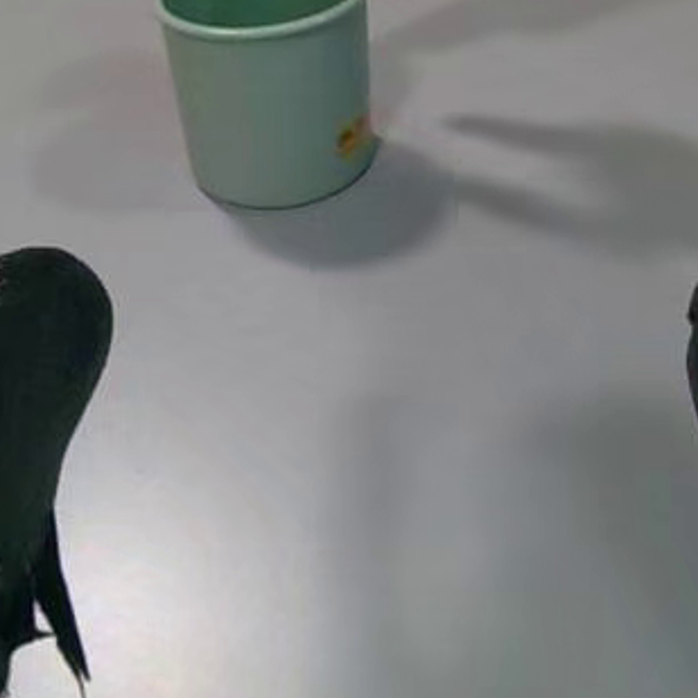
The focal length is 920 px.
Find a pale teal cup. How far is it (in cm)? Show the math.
Location: (272, 98)
Edges: (175, 77), (367, 74)
Span in the image = sqrt((367 - 175)**2 + (77 - 74)**2) = 192 px
Actual span ~ 6.8 cm
Depth = focal length * actual span / span in the image = 920 * 6.8 / 192 = 32.6 cm
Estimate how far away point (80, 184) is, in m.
0.364
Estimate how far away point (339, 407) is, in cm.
27.4
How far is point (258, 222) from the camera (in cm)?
34.1
